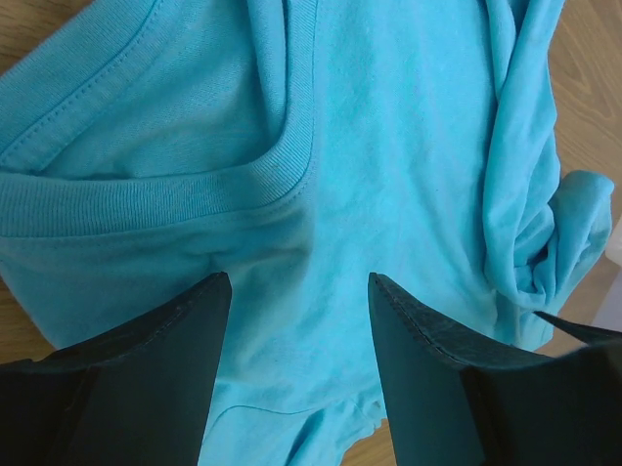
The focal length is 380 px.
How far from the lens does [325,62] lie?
0.15 m

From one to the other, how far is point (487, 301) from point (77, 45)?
1.092 feet

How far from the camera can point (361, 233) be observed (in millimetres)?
196

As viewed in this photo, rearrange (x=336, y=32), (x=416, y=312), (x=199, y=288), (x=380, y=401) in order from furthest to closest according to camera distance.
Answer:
(x=380, y=401) → (x=336, y=32) → (x=199, y=288) → (x=416, y=312)

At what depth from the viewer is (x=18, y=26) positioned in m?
0.10

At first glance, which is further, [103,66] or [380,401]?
[380,401]

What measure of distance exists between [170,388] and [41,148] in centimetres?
7.3

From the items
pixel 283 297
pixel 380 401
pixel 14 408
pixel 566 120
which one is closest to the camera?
pixel 14 408

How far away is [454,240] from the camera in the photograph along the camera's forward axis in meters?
0.26

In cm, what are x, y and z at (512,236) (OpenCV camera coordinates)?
(14.8, 0.3, 27.7)

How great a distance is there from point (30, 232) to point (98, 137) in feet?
0.10

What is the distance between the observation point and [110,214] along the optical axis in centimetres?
11.7

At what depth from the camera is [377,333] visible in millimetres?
126

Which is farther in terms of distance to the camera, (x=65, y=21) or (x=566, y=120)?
(x=566, y=120)

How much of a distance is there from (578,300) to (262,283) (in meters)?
0.60

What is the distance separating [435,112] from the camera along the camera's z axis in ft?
0.65

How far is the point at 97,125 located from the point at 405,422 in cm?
11.6

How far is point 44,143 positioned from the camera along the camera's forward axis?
0.10 m

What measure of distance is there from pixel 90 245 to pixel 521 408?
0.382 ft

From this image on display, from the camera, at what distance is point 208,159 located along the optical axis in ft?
0.45

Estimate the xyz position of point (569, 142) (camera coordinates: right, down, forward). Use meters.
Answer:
(0.228, -0.080, 0.333)

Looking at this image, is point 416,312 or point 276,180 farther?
point 276,180

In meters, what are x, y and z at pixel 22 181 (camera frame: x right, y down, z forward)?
(-0.075, -0.013, 0.099)
